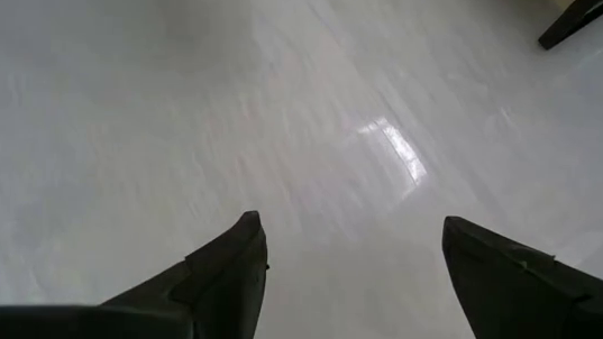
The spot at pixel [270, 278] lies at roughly 25.7cm from the camera.
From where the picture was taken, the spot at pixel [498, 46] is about 26.3cm away.
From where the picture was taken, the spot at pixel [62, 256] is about 28.3cm away.
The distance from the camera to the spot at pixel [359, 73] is 27.5cm.
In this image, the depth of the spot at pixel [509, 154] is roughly 24.8cm.
